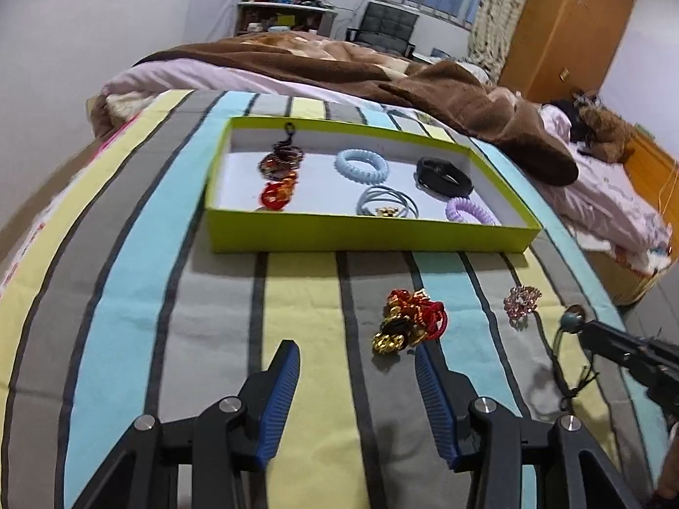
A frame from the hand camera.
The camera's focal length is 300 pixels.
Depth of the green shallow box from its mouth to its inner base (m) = 0.030
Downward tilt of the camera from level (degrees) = 45
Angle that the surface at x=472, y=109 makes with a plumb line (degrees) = 54
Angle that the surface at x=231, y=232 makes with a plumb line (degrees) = 0
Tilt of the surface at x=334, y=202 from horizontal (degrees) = 1
